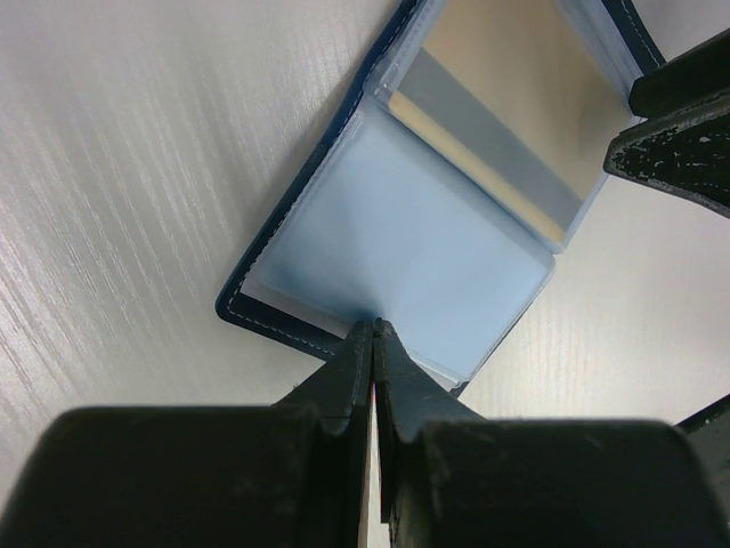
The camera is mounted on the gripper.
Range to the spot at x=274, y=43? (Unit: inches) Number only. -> 4.6
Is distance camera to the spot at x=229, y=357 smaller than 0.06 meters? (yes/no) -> no
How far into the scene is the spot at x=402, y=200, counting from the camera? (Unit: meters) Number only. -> 0.136
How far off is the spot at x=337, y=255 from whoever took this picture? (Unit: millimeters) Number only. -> 136
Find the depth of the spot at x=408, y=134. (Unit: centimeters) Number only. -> 13.0
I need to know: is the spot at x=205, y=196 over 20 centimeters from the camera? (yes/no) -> no
